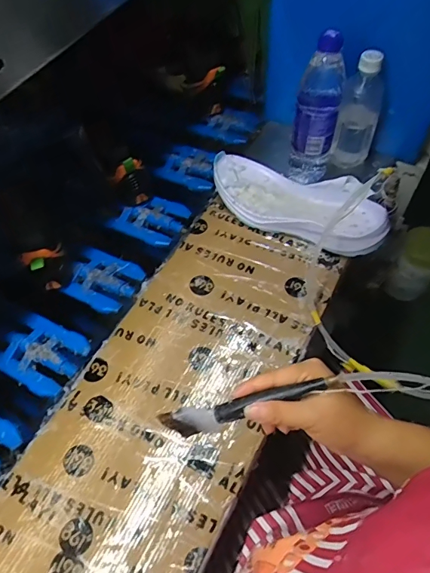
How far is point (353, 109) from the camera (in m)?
0.641
